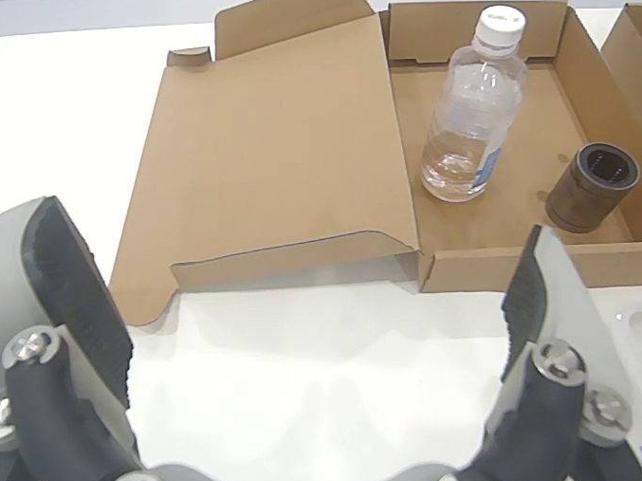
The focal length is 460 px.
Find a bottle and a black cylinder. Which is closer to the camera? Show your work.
Bottle: at (487, 78), depth ≈ 32.2 cm
Black cylinder: at (601, 172), depth ≈ 38.6 cm
Depths: 32.2 < 38.6
Closer to the camera: bottle
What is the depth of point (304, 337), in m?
0.374
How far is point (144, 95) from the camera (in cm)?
54.8
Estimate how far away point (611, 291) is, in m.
0.380
